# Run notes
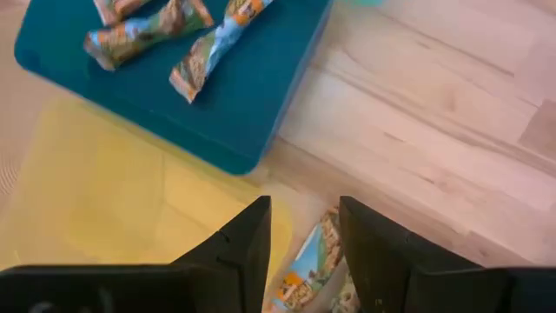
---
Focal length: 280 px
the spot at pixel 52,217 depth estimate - 342 millimeters
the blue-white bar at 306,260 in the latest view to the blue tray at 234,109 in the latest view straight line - 171 millimeters
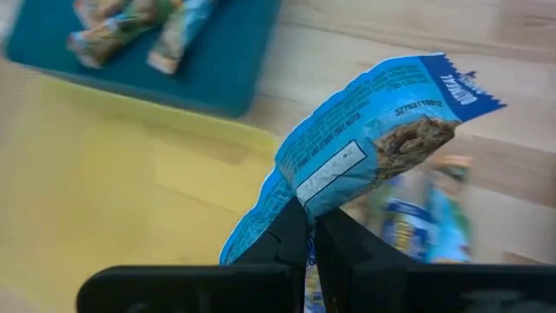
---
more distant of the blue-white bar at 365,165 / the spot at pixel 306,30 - The spot at pixel 306,30
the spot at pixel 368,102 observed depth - 76 millimeters
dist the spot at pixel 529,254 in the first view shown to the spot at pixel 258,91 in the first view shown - 296 millimeters
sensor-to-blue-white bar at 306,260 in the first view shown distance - 280 millimeters
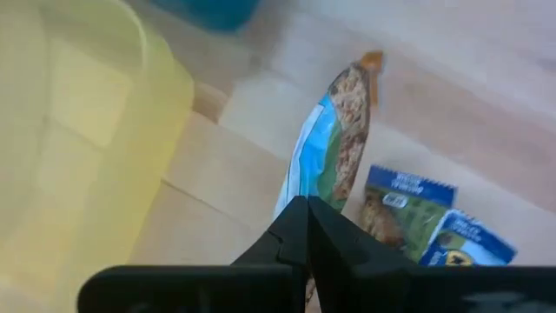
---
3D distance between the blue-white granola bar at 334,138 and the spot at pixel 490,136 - 95 millimeters
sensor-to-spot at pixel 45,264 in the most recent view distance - 176 millimeters
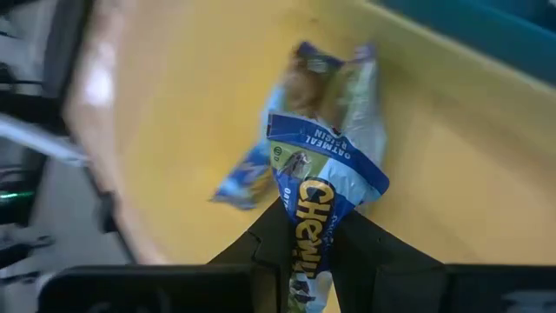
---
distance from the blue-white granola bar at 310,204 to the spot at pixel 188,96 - 237 millimeters
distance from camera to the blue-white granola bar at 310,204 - 81 millimeters
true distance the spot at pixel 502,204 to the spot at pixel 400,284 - 135 millimeters
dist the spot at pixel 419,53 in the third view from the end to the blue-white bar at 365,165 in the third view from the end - 242 millimeters
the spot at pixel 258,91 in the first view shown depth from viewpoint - 291 millimeters
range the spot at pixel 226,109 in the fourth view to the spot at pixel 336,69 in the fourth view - 116 millimeters
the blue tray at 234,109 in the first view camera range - 296 millimeters
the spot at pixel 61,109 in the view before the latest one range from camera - 168 millimeters
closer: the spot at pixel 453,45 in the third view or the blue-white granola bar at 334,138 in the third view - The blue-white granola bar at 334,138 in the third view
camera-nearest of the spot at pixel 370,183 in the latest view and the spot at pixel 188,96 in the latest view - The spot at pixel 370,183 in the latest view
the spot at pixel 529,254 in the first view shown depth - 253 millimeters
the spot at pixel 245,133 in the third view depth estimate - 161 millimeters
